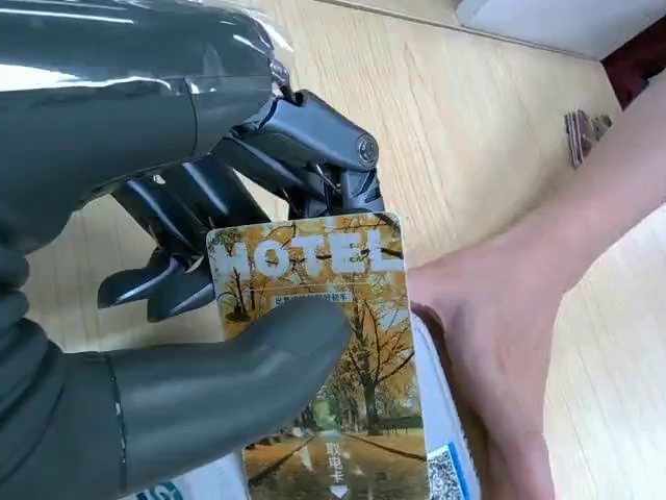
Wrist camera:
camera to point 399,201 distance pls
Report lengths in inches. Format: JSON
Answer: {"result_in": 9}
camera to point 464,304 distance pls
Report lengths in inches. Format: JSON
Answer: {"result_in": 8}
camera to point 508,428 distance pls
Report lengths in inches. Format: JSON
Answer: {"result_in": 7}
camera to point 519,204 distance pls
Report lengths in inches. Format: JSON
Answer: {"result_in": 11}
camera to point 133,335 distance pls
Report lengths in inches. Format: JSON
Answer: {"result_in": 6}
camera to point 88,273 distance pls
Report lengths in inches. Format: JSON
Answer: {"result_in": 6}
